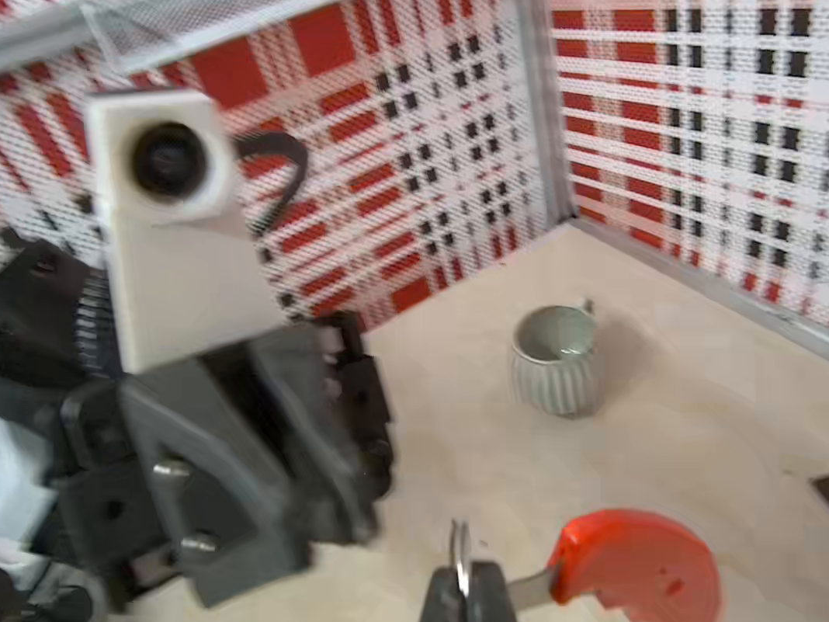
Quick one: is the cup located at <542, 336> under 10 cm wide?

Yes

